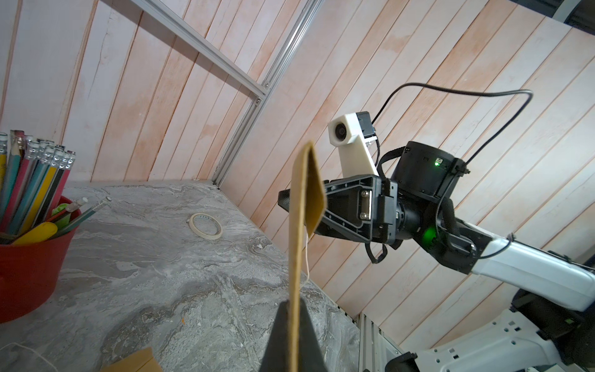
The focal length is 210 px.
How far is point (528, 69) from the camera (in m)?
0.55
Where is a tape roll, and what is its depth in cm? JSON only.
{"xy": [211, 236], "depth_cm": 55.2}
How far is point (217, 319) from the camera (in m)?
0.39
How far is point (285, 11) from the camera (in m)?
0.65
